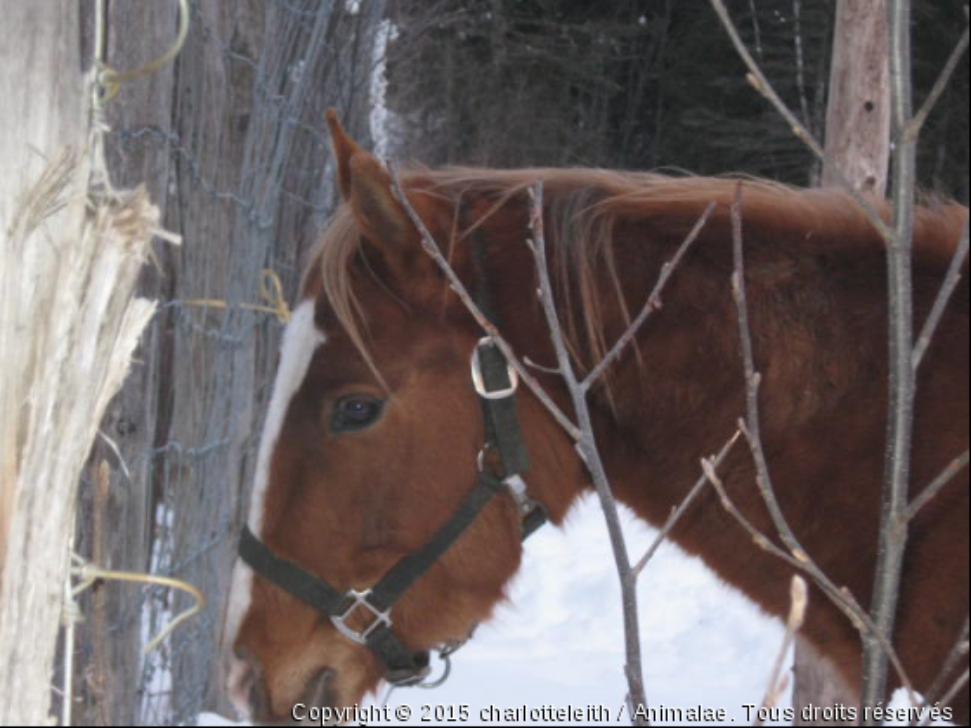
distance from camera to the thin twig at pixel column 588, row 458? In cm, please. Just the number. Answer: 100
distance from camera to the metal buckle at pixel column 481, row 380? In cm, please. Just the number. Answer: 133
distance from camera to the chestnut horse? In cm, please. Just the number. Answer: 134
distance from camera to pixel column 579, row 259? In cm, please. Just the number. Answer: 133
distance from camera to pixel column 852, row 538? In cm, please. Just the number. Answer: 128
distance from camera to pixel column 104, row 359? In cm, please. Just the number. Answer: 99
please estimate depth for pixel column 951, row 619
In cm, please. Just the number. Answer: 124
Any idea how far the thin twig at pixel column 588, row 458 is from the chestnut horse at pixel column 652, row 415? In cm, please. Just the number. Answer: 35
